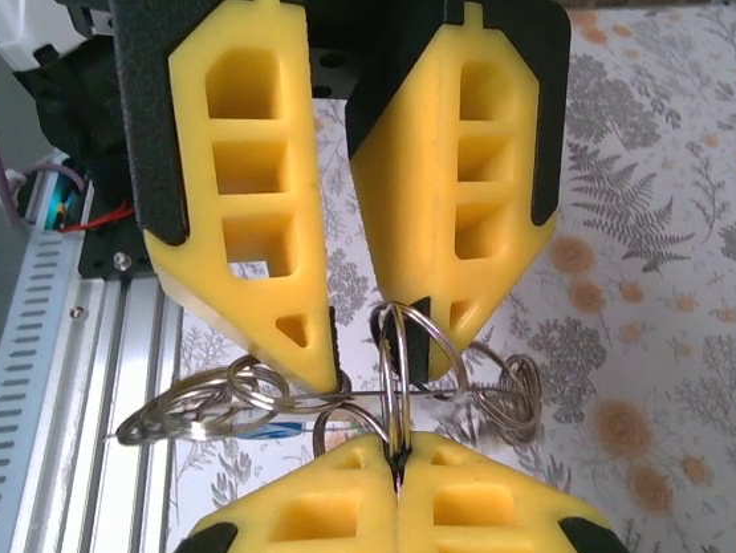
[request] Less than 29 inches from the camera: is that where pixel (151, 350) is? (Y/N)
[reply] Y.
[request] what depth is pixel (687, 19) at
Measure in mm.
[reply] Approx. 621 millimetres.
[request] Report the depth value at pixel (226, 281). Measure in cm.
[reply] Approx. 7.9 centimetres.
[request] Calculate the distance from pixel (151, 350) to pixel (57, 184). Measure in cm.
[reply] Approx. 20.1 centimetres.
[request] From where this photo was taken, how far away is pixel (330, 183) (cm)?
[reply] Approx. 47.5 centimetres.
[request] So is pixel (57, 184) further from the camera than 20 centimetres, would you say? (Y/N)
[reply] Y.
